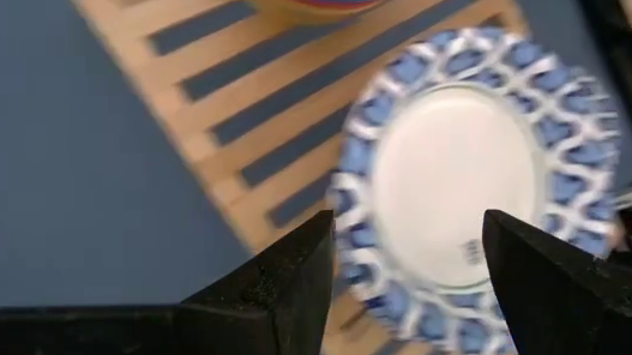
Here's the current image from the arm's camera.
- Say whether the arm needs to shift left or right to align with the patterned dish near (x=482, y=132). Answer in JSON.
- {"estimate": "right"}
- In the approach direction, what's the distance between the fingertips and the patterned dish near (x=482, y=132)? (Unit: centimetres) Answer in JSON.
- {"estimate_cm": 16.3}
